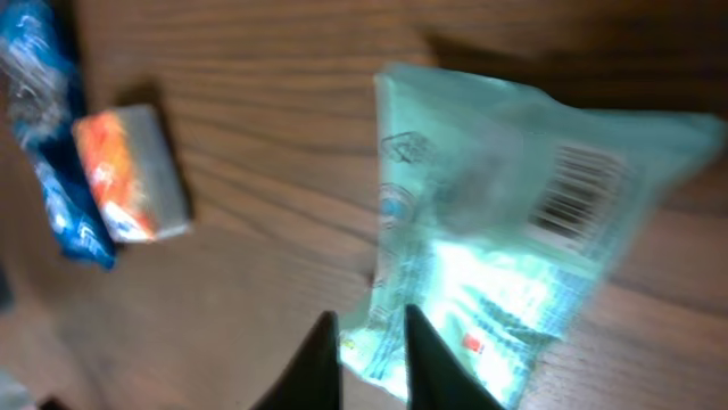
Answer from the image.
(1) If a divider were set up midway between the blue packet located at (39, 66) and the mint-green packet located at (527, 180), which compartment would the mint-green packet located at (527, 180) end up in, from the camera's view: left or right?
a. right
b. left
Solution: a. right
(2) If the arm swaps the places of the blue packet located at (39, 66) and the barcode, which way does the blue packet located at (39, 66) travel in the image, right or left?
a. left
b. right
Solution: b. right
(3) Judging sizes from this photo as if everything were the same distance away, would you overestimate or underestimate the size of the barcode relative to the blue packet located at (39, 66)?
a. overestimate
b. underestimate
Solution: a. overestimate
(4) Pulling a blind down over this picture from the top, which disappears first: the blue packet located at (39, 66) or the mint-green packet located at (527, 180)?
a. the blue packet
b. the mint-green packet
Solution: a. the blue packet
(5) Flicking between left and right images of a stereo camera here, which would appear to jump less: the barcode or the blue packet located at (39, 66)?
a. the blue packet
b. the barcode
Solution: a. the blue packet
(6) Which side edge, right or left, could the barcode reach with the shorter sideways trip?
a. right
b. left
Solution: a. right
